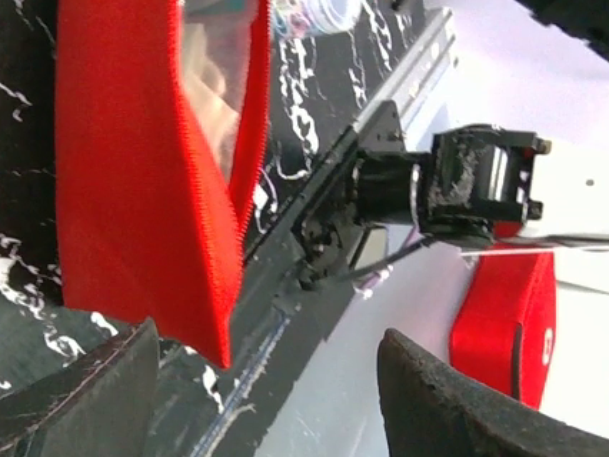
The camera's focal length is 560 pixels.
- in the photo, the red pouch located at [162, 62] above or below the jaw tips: above
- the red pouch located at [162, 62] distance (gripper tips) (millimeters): 81
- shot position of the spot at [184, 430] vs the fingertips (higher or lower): lower
